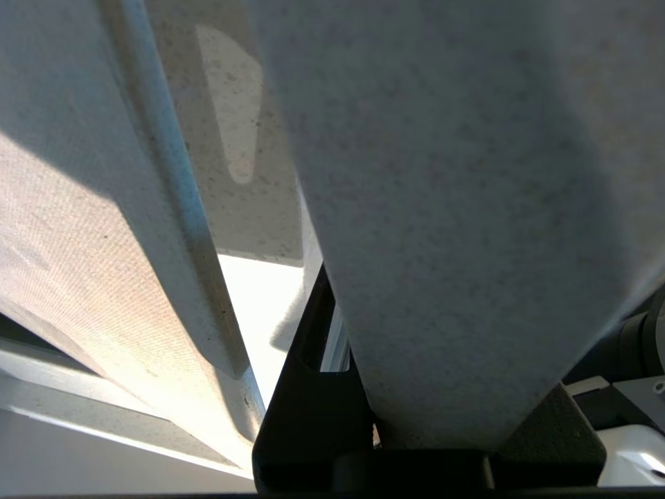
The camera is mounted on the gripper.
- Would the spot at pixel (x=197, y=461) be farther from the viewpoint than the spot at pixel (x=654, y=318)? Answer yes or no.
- Yes.
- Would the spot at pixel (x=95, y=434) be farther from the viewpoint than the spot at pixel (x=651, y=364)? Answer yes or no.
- Yes.
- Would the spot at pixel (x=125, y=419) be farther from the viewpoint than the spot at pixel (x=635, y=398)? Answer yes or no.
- Yes.
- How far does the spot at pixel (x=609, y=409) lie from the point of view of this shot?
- 32.0 centimeters.
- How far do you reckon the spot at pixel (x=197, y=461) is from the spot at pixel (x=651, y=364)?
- 69.3 centimeters.
